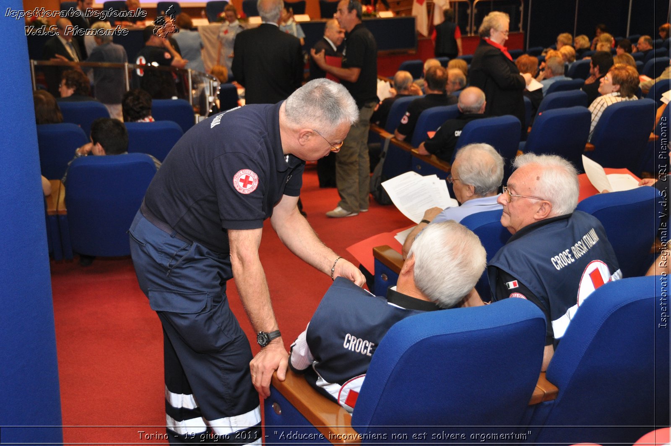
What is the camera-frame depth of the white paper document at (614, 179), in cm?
294.3
